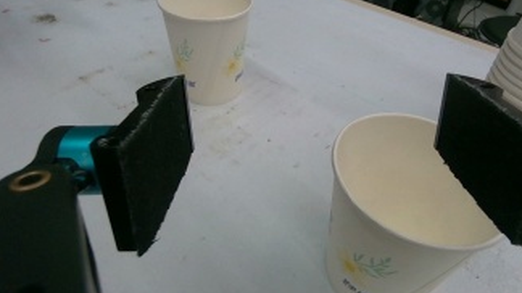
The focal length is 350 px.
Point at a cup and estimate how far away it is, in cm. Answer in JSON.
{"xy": [205, 8], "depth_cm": 29.4}
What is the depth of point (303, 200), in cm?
22.4
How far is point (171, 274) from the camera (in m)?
0.180
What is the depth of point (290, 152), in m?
0.256
